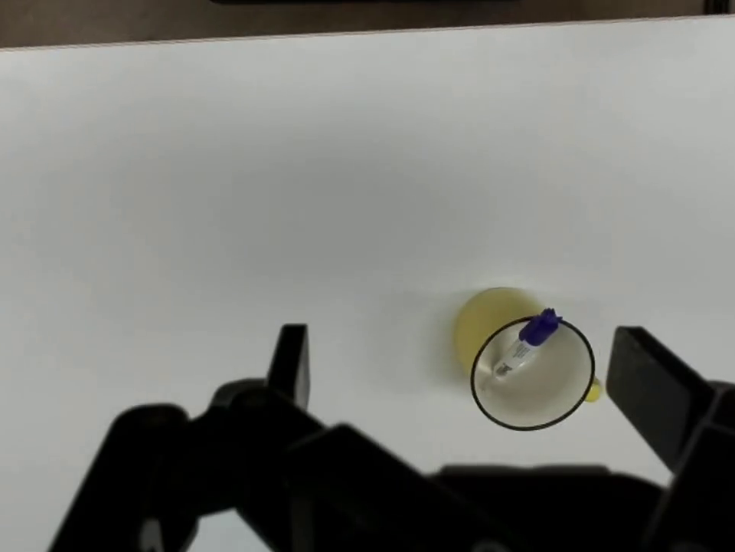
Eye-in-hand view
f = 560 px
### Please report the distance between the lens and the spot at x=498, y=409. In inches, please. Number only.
17.9

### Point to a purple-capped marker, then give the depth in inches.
x=525, y=345, 16.9 inches

